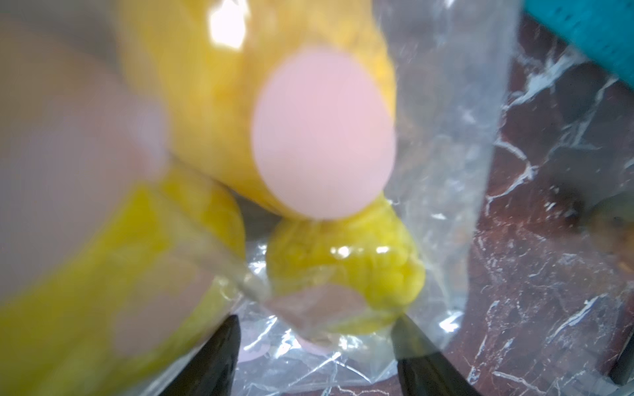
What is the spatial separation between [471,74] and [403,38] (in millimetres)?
59

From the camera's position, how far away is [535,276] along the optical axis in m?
0.23

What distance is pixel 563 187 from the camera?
0.21m

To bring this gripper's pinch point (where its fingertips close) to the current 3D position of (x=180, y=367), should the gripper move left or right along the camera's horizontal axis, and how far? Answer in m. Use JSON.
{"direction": "left", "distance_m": 0.054}

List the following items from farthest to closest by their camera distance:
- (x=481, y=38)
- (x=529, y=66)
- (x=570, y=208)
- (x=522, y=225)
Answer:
(x=570, y=208)
(x=522, y=225)
(x=529, y=66)
(x=481, y=38)

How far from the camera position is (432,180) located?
0.15 meters

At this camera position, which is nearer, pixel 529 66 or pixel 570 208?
pixel 529 66

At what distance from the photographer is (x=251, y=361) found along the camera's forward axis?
0.13 metres

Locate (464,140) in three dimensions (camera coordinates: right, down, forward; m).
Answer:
(0.105, -0.037, 0.157)

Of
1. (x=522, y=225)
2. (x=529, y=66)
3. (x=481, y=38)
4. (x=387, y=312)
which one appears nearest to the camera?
(x=387, y=312)

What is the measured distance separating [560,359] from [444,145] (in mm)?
353

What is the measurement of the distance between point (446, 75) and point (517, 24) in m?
0.07

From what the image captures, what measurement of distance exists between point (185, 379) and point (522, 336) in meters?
0.33

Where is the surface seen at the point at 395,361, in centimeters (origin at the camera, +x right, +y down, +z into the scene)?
(6.1, 12.0, 17.2)

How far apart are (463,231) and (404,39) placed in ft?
0.45

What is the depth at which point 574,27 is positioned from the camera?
0.487 ft

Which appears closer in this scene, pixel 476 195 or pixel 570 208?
pixel 476 195

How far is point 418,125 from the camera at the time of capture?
141 millimetres

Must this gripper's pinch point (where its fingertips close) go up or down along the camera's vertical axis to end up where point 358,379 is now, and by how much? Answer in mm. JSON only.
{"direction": "down", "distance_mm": 77}

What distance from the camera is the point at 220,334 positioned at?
80mm

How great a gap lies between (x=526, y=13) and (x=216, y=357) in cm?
25.8

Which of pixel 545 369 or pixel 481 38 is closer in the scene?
pixel 481 38

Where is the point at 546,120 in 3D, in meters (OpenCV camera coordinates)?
(0.192, -0.059, 0.185)

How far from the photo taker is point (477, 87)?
15.2cm

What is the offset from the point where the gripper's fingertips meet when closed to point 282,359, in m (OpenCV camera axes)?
(-0.021, 0.045, 0.043)

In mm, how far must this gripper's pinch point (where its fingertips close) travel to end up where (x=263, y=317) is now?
47

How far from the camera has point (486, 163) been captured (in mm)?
169
